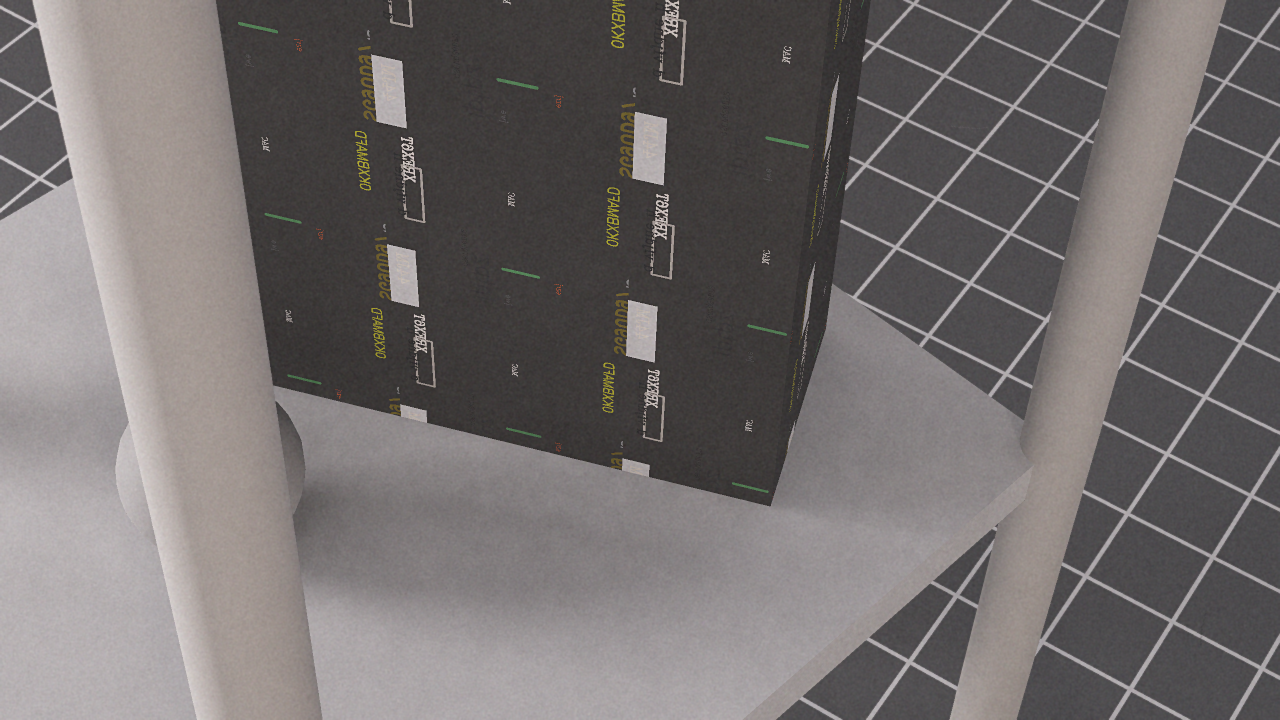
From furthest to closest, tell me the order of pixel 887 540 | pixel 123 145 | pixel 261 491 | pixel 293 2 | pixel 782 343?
pixel 887 540, pixel 782 343, pixel 293 2, pixel 261 491, pixel 123 145

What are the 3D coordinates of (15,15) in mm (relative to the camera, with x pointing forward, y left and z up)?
(1150, 320, 176)

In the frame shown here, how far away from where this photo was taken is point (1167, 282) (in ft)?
3.446

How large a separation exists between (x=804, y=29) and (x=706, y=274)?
0.075 m

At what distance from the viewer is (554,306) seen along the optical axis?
0.508 m

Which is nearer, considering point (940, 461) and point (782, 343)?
point (782, 343)

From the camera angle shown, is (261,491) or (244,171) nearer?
(261,491)

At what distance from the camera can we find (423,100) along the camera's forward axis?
1.544 feet

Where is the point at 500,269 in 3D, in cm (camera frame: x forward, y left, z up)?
(50.3, 3.1, 2.0)

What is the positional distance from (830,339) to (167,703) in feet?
0.624

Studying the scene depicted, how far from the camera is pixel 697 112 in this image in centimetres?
45.1

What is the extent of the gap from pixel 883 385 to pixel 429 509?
119mm

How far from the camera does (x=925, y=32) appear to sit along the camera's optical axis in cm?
116.1

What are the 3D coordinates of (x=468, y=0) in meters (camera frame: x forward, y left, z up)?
(0.446, 0.034, 0.071)

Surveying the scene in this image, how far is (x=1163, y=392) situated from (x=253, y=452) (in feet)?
2.547

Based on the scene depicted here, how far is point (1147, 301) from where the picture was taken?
1042 mm

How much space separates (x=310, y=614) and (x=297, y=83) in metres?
0.124

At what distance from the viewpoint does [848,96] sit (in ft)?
1.626

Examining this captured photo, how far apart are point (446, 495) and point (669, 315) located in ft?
0.261

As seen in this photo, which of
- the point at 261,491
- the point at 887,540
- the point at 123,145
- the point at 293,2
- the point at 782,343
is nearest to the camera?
the point at 123,145

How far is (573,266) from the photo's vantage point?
0.496 m

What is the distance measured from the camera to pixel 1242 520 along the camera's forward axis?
0.960 m

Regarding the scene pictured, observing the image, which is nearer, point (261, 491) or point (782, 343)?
point (261, 491)
